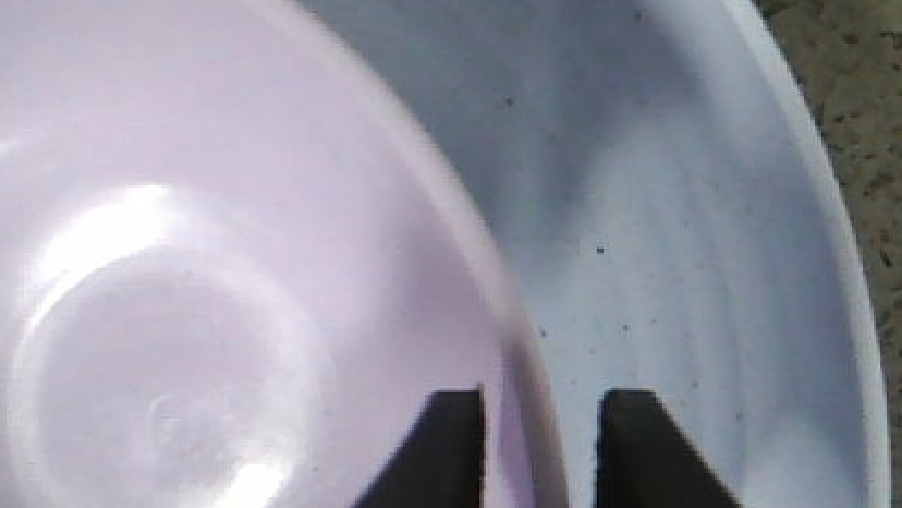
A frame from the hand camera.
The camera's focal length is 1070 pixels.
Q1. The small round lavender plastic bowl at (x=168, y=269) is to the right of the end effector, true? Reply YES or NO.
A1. NO

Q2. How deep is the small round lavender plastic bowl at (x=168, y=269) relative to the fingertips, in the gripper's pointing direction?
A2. 0.042 meters

